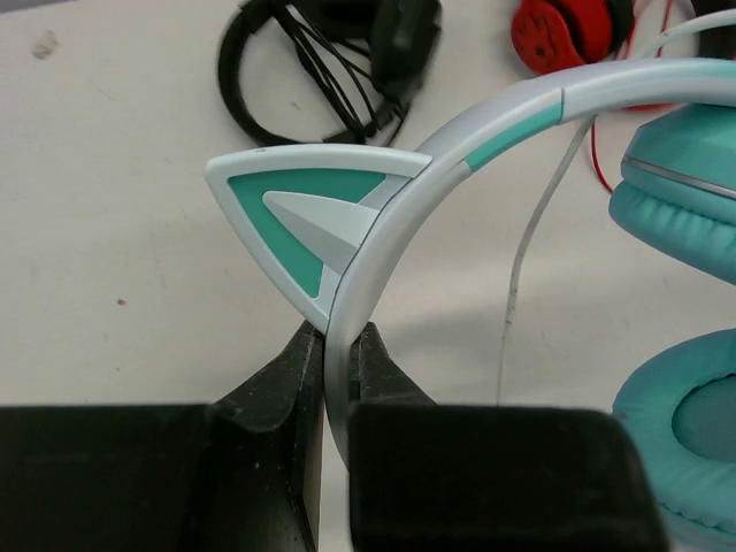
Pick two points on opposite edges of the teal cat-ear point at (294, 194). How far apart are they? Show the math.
True size ≈ 3.7 cm
Edge pixels: (229, 155), (363, 237)
Apparent size = √((363 - 229)² + (237 - 155)²) = 157 px
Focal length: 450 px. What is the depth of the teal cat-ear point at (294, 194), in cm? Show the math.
Depth = focal length × true size / apparent size = 450 × 3.7 / 157 = 10.6 cm
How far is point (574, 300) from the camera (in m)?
0.356
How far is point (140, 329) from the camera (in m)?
0.374
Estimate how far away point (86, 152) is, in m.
0.416
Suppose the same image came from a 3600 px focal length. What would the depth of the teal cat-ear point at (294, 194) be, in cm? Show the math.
Depth = focal length × true size / apparent size = 3600 × 3.7 / 157 = 84.8 cm
